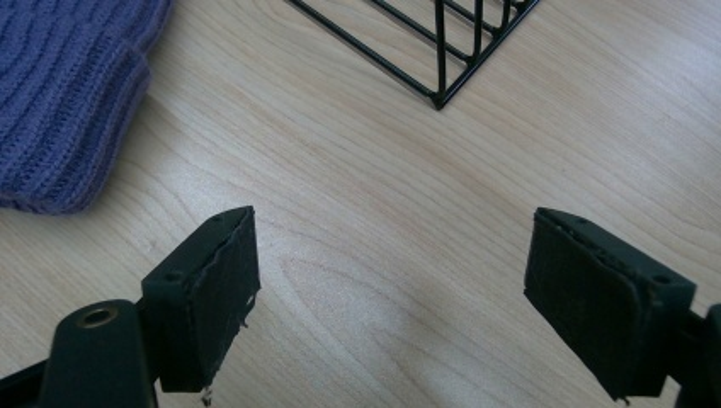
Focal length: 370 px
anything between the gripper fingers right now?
Nothing, it's open and empty
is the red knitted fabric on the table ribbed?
It's ribbed, but the knitted fabric is bluish purple, not red.
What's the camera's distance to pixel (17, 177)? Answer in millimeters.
Roughly 107 millimeters.
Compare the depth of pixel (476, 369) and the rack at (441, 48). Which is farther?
The more distant is the rack at (441, 48).
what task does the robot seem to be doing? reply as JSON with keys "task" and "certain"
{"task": "unclear, possibly moving in to pick something up from the table", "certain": false}
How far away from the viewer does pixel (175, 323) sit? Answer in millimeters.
The depth is 62 millimeters.
